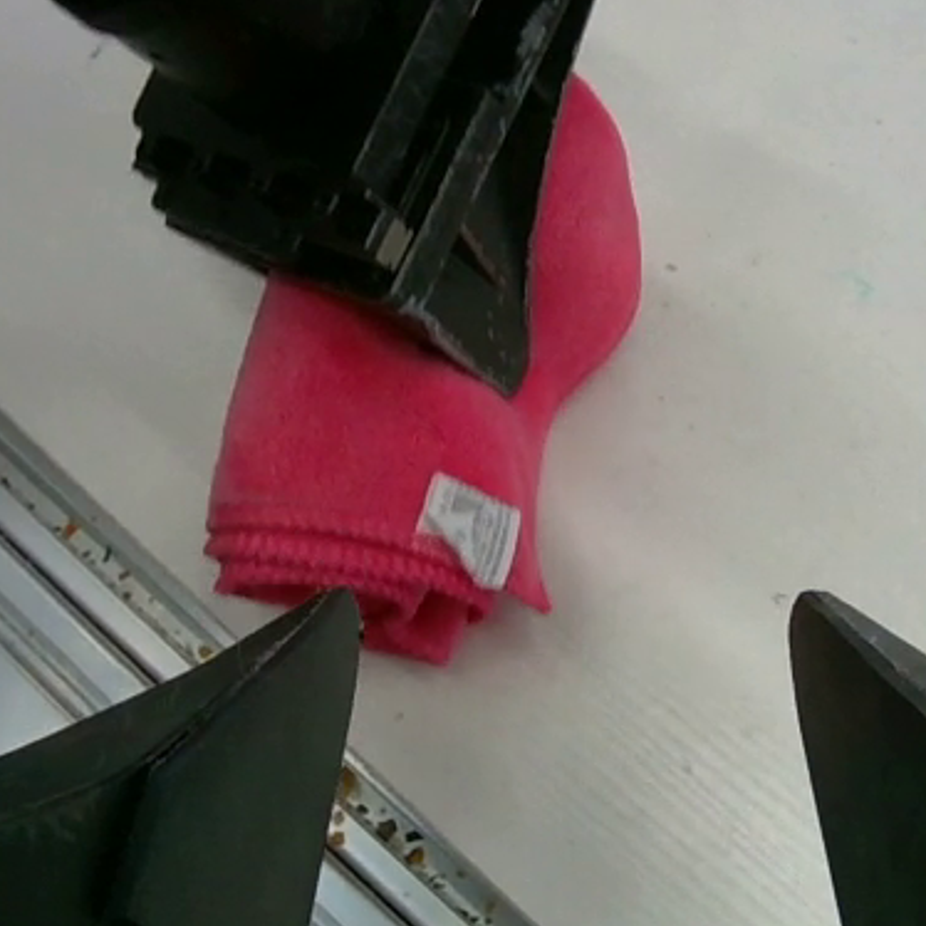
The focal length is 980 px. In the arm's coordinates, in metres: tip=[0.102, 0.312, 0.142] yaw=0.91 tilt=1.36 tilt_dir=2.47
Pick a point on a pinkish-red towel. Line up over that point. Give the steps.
Pinkish-red towel: pixel (350, 422)
Where the gripper would land: (559, 787)
Gap right in the picture ≈ -0.050 m
Gap up in the picture ≈ 0.066 m
Picture right, in the arm's axes = (cos(yaw), sin(yaw)) = (cos(0.91), sin(0.91)) = (0.614, 0.790)
Picture up, in the arm's axes = (-sin(yaw), cos(yaw)) = (-0.790, 0.614)
Move = gap right × picture right + gap up × picture up = -0.050 × (0.614, 0.790) + 0.066 × (-0.790, 0.614) = (-0.083, 0.001) m
Target = tip + move = (0.102, 0.312) + (-0.083, 0.001) = (0.019, 0.313) m
Distance to move = √((-0.083)² + 0.001²) = 0.083 m
Lined up already (within 0.02 m)? 0.083 ≥ 0.02, so no
